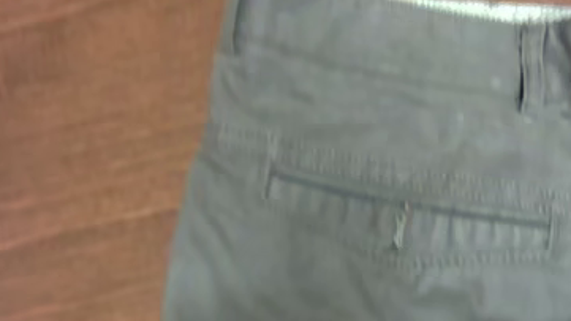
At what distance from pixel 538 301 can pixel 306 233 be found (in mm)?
112

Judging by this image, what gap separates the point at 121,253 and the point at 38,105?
3.67 inches

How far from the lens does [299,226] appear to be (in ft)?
0.80

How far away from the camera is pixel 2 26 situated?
0.31 metres

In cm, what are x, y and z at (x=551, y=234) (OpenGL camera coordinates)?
(12.4, -3.4, -22.3)

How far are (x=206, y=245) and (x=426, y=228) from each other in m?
0.10

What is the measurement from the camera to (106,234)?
260 millimetres

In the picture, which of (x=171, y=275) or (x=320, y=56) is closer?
(x=171, y=275)

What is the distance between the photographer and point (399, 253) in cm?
23.2

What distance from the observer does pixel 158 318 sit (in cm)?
24.2

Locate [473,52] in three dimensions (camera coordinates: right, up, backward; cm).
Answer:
(9.7, 5.6, -25.9)

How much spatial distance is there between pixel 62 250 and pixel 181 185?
0.06 m

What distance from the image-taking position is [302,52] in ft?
0.90

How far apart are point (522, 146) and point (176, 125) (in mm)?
173

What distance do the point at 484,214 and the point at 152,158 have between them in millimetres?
165

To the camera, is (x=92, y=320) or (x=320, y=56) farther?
(x=320, y=56)

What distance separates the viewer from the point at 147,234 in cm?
25.6

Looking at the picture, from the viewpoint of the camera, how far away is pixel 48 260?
0.853ft

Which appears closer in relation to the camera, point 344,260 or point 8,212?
point 344,260

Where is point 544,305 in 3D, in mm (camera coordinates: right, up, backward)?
(117, -65, -213)

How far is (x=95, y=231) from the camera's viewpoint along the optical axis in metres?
0.26
